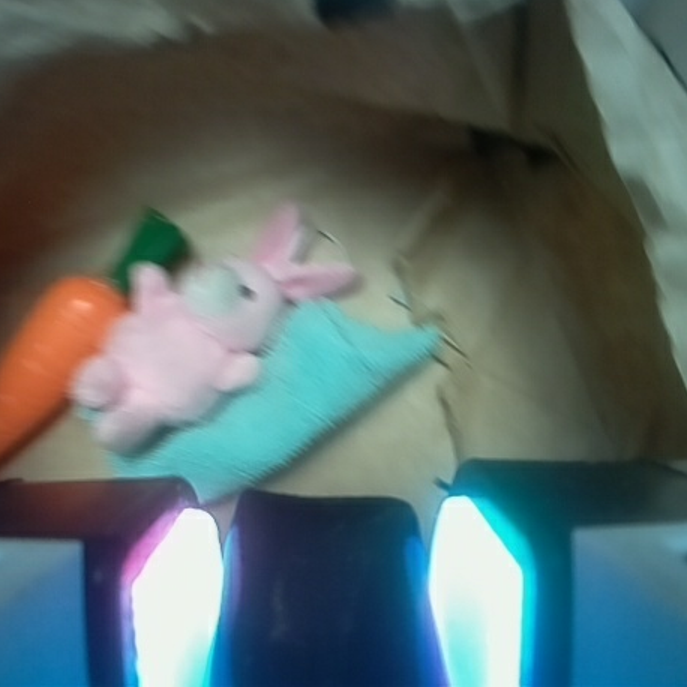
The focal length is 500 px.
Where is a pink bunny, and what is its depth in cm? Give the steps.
Pixel: (180, 350)
Edges: (77, 402), (298, 255)
Apparent size = √((298 − 77)² + (402 − 255)²) = 265 px
Physical size ≈ 9.1 cm
Distance = focal length × physical size ÷ apparent size = 500 × 9.1 ÷ 265 = 17.2 cm
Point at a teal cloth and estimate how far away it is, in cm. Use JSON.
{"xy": [330, 363], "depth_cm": 15.9}
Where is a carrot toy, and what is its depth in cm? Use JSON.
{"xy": [63, 330], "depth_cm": 16.7}
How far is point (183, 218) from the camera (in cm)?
19.9
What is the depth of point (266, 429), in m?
0.17
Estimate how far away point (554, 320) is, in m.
0.19
